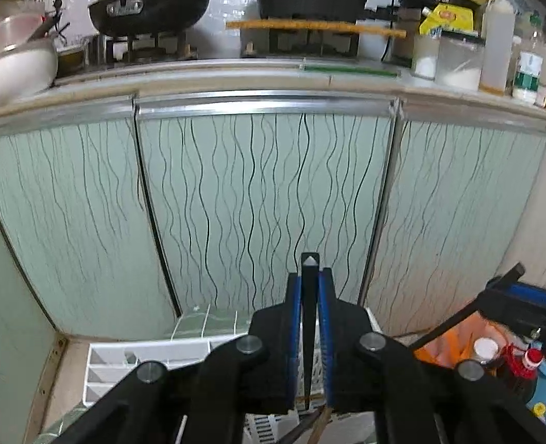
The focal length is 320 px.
depth of pixel (90, 376)
Use mm. Number only. 194
I want to know how far pixel (380, 377) is from the camera. Use mm. Number only. 66
depth of pixel (74, 84)
Use mm. Number only. 481
